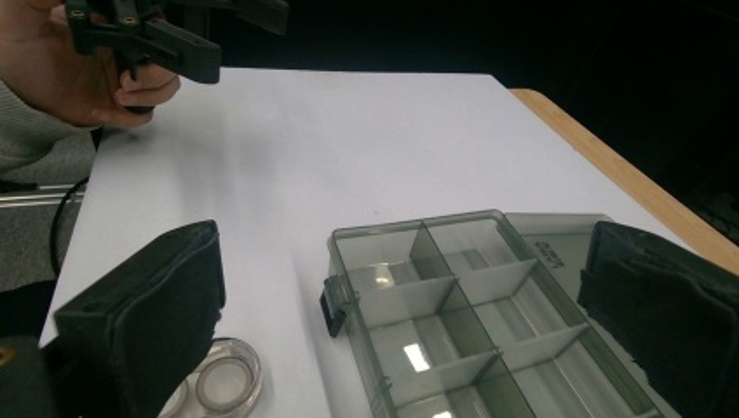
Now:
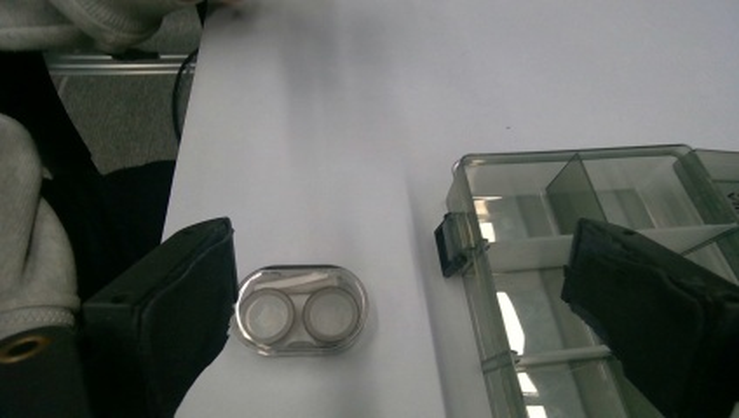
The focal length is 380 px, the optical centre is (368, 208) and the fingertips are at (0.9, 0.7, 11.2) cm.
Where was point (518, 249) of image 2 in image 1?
[387, 299]
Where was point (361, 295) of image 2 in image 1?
[255, 361]
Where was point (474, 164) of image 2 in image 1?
[343, 237]
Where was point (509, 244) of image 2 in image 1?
[377, 293]
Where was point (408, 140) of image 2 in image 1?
[292, 229]
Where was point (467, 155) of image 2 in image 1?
[337, 230]
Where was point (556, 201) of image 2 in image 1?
[420, 267]
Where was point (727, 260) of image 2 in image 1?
[545, 293]
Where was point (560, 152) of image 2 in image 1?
[409, 222]
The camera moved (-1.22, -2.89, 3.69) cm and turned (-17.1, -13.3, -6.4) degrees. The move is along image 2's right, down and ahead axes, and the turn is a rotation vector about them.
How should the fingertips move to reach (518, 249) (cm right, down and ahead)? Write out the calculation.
Match in image 1: (387, 299)
Lens distortion: small
With the camera's turn undone = (387, 299) rotated by (17.1, 13.3, 6.4) degrees = (473, 191)
Parallax in y = 191 - 249 = -58 px
Pixels from centre = 191 - 208 = -17 px
Depth = (focal length * move down - pixels from centre * move ahead) / parallax = (380 * (-2.89) - (-17) * 3.69) / (-58) = (-1098.2 - (-62.73)) / (-58) = -1035.47 / (-58) = 17.9 cm
Right of the camera = (x - centre x) * depth / focal length = (518 - 368) * 17.9 / 380 = 7.1 cm
Down from the camera = (y - centre y) * depth / focal length = (249 - 208) * 17.9 / 380 = 1.9 cm
Offset = (right, down, depth) - fingertips = (7.1, 1.9, 17.9) - (0.9, 0.7, 11.2) = (6.2, 1.2, 6.7) cm
Between the fingers? no
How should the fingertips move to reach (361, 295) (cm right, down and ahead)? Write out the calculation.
Match in image 1: (255, 361)
Lens distortion: small
With the camera's turn undone = (255, 361) rotated by (17.1, 13.3, 6.4) degrees = (342, 229)
Parallax in y = 229 - 295 = -66 px
Pixels from centre = 229 - 208 = 21 px
Depth = (focal length * move down - pixels from centre * move ahead) / parallax = (380 * (-2.89) - 21 * 3.69) / (-66) = (-1098.2 - 77.49) / (-66) = -1175.69 / (-66) = 17.8 cm
Right of the camera = (x - centre x) * depth / focal length = (361 - 368) * 17.8 / 380 = -0.3 cm
Down from the camera = (y - centre y) * depth / focal length = (295 - 208) * 17.8 / 380 = 4.1 cm
Offset = (right, down, depth) - fingertips = (-0.3, 4.1, 17.8) - (0.9, 0.7, 11.2) = (-1.2, 3.4, 6.6) cm
Between the fingers? no
